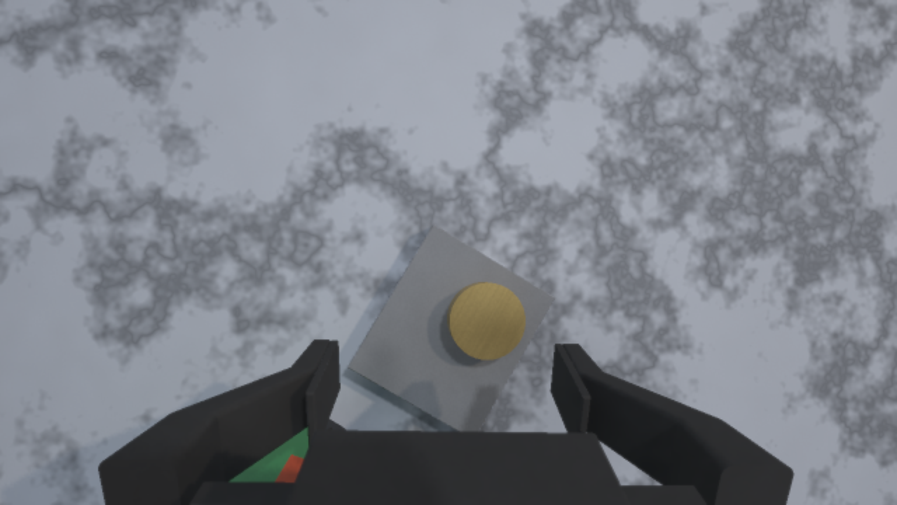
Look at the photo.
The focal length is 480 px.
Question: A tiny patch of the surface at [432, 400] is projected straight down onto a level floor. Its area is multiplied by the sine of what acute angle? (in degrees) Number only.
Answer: 90

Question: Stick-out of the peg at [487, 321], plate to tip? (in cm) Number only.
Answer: 1

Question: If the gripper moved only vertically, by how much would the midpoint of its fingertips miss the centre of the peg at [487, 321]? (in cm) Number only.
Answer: 2

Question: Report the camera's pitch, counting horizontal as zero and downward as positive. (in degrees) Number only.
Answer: 85

